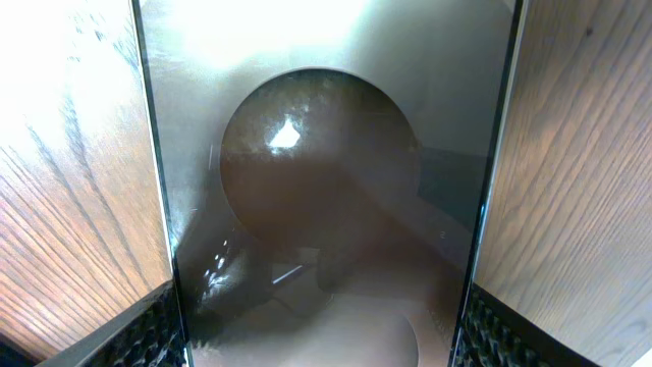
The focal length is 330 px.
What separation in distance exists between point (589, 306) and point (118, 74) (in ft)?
1.675

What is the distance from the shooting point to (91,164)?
0.169 m

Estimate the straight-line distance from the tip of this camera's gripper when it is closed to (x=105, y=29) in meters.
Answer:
0.137

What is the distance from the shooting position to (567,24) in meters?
0.166

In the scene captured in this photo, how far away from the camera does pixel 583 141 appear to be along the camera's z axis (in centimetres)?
21.8

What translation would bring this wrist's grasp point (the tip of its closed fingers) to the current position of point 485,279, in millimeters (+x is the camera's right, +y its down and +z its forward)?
(148, 56, 212)

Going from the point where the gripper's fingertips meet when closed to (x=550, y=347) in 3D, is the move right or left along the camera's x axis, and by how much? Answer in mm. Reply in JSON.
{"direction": "right", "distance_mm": 40}

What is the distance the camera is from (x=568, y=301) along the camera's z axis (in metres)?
0.371

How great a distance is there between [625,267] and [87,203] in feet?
1.575

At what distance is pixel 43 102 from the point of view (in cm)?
14.7

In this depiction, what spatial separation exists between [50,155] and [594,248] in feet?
1.383

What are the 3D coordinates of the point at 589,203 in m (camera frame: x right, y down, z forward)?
(0.209, 0.016, 0.262)

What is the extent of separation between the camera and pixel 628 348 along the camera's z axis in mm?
520

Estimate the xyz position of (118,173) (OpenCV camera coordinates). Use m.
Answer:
(-0.112, -0.005, 0.175)

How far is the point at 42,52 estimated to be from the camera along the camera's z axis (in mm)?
135

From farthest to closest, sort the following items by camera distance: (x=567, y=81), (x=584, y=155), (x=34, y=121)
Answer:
(x=584, y=155)
(x=567, y=81)
(x=34, y=121)

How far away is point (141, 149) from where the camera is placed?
0.554 ft

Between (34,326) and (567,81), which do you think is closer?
(567,81)

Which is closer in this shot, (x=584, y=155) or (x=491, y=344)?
(x=491, y=344)

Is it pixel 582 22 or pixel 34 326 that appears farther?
pixel 34 326

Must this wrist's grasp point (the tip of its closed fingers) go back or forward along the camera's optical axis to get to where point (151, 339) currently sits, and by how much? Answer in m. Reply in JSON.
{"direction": "back", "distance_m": 0.026}

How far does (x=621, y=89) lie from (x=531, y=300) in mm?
243

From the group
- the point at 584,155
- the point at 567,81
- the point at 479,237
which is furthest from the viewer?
the point at 479,237

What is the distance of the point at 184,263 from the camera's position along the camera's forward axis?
3.27 inches

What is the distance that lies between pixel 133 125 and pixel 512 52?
19.4 centimetres

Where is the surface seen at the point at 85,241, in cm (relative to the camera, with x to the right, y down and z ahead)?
(-14.8, 3.5, 20.0)
